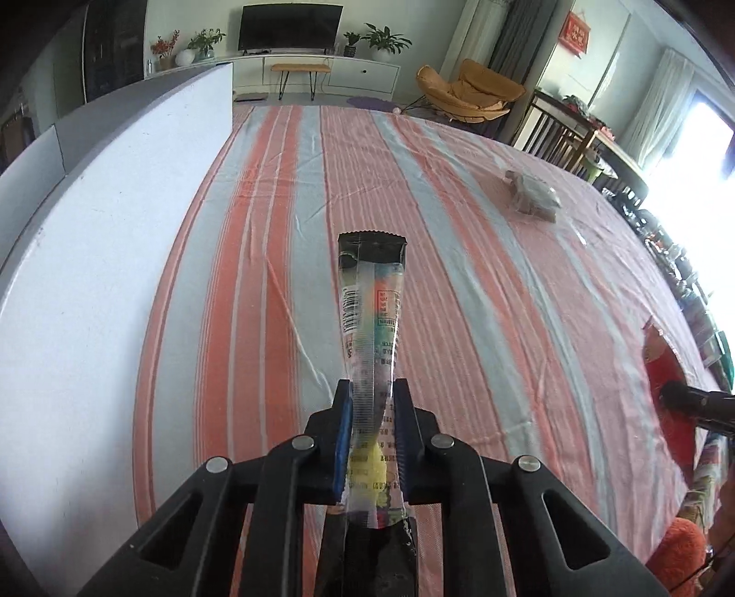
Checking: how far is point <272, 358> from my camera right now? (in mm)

~140 mm

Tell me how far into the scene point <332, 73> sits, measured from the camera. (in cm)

~176.4 cm

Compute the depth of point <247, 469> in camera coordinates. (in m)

~0.067 m

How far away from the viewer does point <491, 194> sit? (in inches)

~11.7 in

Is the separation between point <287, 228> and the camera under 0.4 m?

Yes

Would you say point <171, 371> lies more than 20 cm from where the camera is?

No

